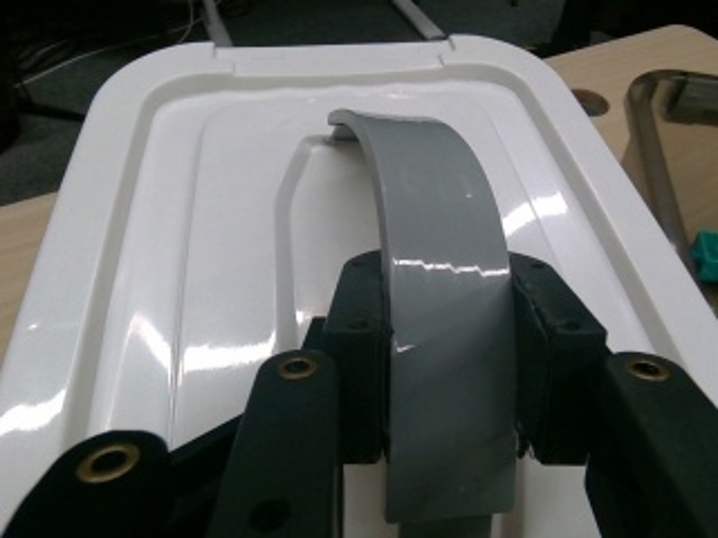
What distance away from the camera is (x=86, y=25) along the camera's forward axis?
181.1 centimetres

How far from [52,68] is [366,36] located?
1.057 m

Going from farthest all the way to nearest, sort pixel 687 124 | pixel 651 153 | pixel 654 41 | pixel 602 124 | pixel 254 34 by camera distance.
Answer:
pixel 254 34, pixel 654 41, pixel 602 124, pixel 687 124, pixel 651 153

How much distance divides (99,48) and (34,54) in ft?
0.642

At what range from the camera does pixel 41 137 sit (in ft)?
4.738

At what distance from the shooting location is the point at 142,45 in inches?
68.64

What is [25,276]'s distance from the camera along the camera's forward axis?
1.124ft

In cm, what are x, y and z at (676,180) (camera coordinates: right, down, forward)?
(21.1, -5.9, 30.5)

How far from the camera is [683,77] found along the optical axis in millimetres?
260

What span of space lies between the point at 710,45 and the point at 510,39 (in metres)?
1.376

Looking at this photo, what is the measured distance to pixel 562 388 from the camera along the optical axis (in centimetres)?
7.1

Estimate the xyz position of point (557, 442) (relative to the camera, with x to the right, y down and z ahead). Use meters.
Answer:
(0.031, 0.027, 0.073)

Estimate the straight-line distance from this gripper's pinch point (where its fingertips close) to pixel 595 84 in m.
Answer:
0.487

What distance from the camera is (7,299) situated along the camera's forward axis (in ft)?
1.089

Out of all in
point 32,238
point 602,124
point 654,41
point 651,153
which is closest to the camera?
point 651,153

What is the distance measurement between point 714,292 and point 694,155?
10.0 centimetres

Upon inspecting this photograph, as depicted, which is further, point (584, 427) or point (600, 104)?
point (600, 104)

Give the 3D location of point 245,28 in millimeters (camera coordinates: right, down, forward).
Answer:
(-419, -903, 1861)

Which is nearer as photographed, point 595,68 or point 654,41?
point 595,68

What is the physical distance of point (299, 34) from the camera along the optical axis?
72.40 inches

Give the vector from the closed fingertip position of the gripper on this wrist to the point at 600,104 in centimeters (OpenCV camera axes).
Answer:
(22.7, -17.7, 36.5)

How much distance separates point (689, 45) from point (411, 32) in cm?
148.1

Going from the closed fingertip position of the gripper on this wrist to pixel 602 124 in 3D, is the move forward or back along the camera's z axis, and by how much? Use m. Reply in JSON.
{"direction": "forward", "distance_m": 0.334}

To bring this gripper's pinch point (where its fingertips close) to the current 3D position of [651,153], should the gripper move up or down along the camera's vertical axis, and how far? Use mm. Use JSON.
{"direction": "up", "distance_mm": 62}

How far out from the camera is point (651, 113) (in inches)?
9.31

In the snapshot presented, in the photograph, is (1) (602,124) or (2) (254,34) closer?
(1) (602,124)

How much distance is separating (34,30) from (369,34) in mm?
1169
